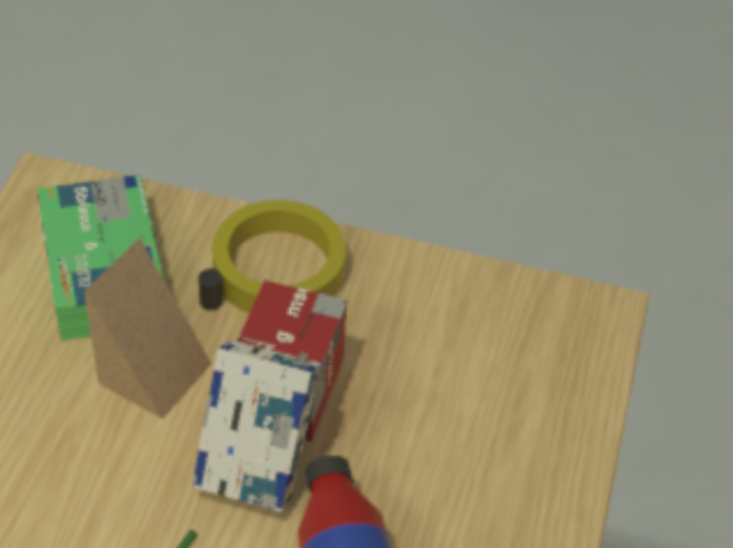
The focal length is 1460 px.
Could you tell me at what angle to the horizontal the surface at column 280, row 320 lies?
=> 0 degrees
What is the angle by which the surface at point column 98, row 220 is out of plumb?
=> 90 degrees
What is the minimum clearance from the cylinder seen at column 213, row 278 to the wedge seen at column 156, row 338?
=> 4 cm
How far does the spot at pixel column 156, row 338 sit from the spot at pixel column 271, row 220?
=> 16 cm
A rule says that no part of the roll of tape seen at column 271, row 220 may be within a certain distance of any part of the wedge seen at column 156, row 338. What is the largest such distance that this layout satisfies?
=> 5 cm
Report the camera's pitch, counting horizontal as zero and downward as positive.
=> 48 degrees
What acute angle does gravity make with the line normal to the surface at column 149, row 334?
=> 60 degrees
